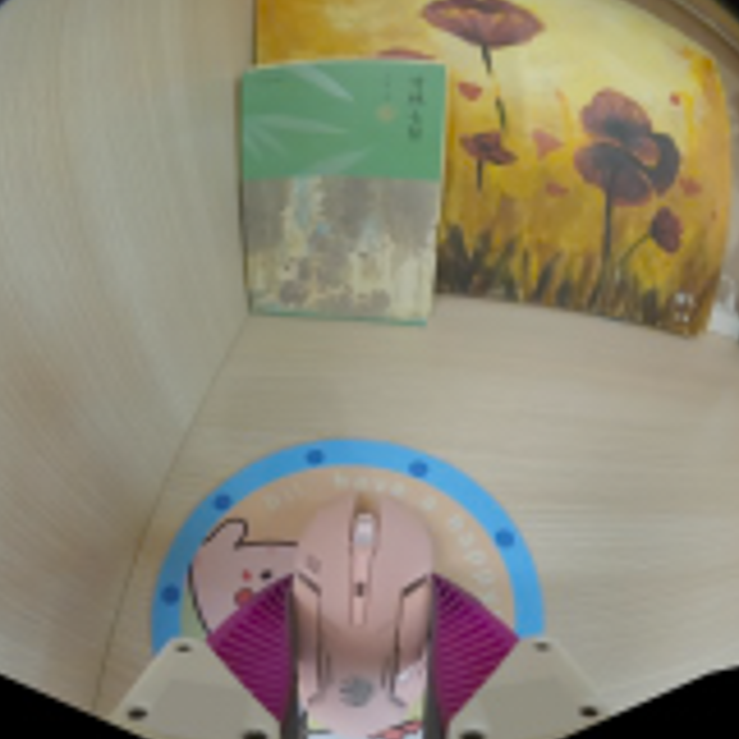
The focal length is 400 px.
Where along the depth axis is the spot at pixel (543,263), counting from the camera?
A: 0.213 meters
B: 0.575 meters
C: 0.945 meters
D: 0.350 meters
Answer: D
Estimate depth: the spot at pixel (548,153).
A: 0.122 meters
B: 0.190 meters
C: 0.296 meters
Answer: C
camera-to-spot at pixel (438,341) minus camera-to-spot at pixel (378,103)?
A: 0.074 meters
B: 0.017 meters
C: 0.035 meters
Answer: A
Say whether the spot at pixel (94,654) is located less than 0.06 meters from the camera that shot this.
A: No
B: Yes
Answer: A
Report the depth value at the spot at pixel (387,424).
A: 0.531 meters
B: 0.272 meters
C: 1.038 meters
D: 0.139 meters
Answer: B
Give me the range from the camera to the spot at pixel (438,507).
A: 0.399 meters
B: 0.222 meters
Answer: B
Please give distance of the spot at pixel (378,103) from the spot at pixel (548,153).
A: 0.106 meters
B: 0.155 meters
C: 0.226 meters
D: 0.072 meters
Answer: B
